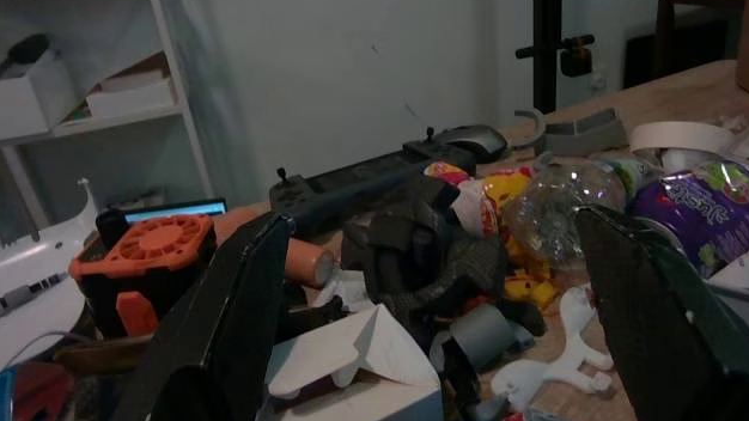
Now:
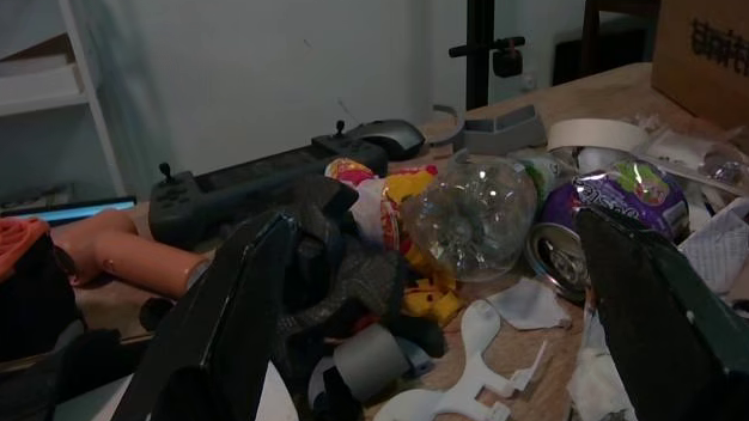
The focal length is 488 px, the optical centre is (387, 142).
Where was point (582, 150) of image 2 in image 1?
[666, 151]
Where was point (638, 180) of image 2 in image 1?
[726, 179]
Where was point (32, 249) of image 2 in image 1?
[206, 239]
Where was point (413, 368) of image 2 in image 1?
[518, 344]
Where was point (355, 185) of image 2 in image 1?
[457, 185]
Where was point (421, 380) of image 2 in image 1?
[526, 354]
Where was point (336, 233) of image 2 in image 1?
[443, 224]
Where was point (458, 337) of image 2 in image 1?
[557, 319]
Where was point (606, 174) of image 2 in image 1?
[692, 173]
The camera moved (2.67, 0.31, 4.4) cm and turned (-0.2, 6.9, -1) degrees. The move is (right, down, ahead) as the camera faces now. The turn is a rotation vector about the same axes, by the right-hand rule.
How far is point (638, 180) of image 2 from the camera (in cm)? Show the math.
Same point in image 1: (726, 179)
Lens distortion: small
With the camera's turn undone = (726, 179) rotated by (0.2, -6.9, 1) degrees = (645, 180)
Disparity in x = 645 − 638 = 7 px, too small to triangulate
Estimated depth ≈ 31.1 cm
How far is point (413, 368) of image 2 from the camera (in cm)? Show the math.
Same point in image 1: (518, 344)
Lens distortion: small
With the camera's turn undone = (518, 344) rotated by (0.2, -6.9, 1) degrees = (453, 339)
Disparity in x = 453 − 413 = 40 px
Pixels from centre = 453 − 387 = 66 px
Depth = (focal length × move right − pixels from centre × move ahead) / disparity = (488 × 2.67 − 66 × 4.4) / 40 = (1302.96 − 290.4) / 40 = 1012.56 / 40 = 25.3 cm
